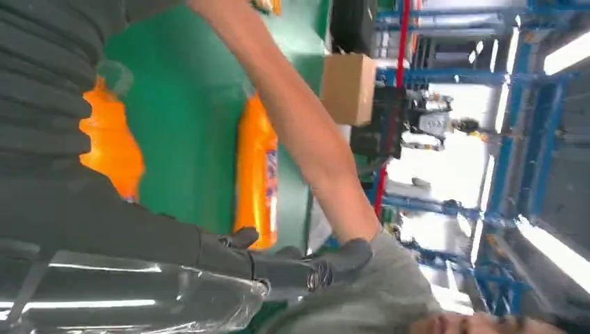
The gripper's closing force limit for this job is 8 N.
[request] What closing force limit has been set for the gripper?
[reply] The closing force limit is 8 N.
[request] Depth comparison between pixel (252,145) and the spot seen at (112,142): which is farther? Answer in a sentence.
[reply] Of pixel (252,145) and the spot seen at (112,142), the one with the larger depth is pixel (252,145).
[request] Depth estimate for pixel (172,124), please. Answer in a sentence.
[reply] The depth at pixel (172,124) is 37.6 cm.
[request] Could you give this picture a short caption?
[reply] A person's arm reaches over a green table with orange bottles in a bright workshop.
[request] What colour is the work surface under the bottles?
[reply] The work surface is green.
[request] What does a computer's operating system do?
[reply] It manages the computer's hardware and lets other programs run on it.
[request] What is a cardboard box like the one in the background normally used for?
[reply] Packing and storing things.
